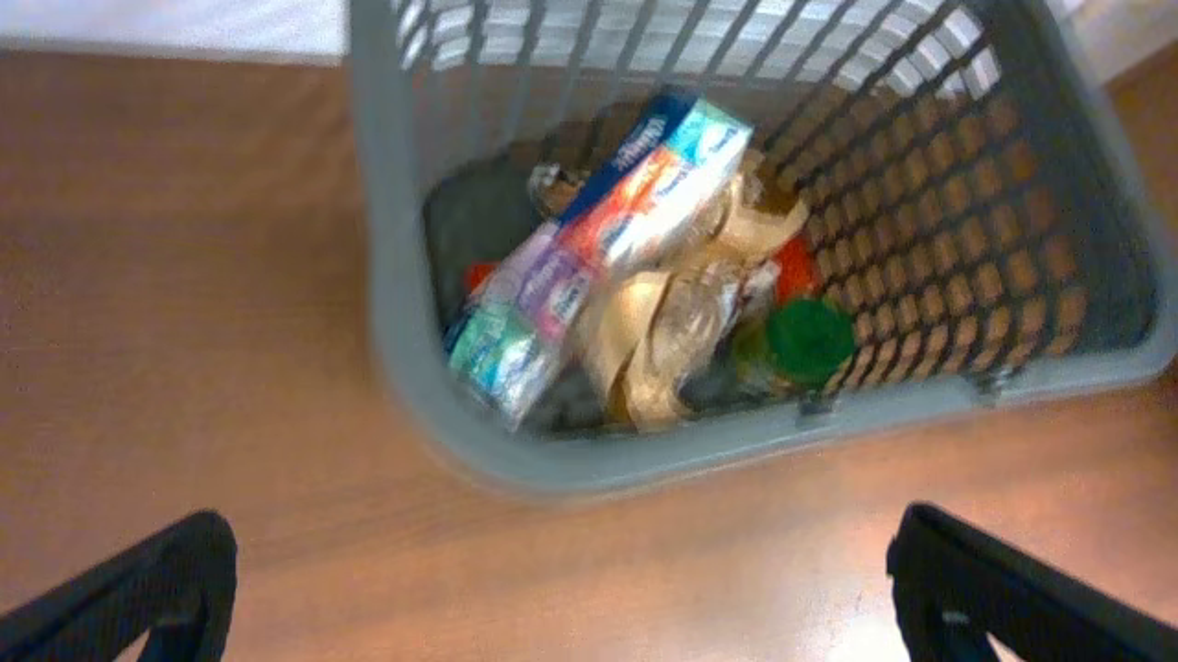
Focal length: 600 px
1. If you read the photo like a line of Hebrew text, does the green lid come before or after the middle?
Before.
2. Which half of the photo would you search to find the green lid, left or right?
Right.
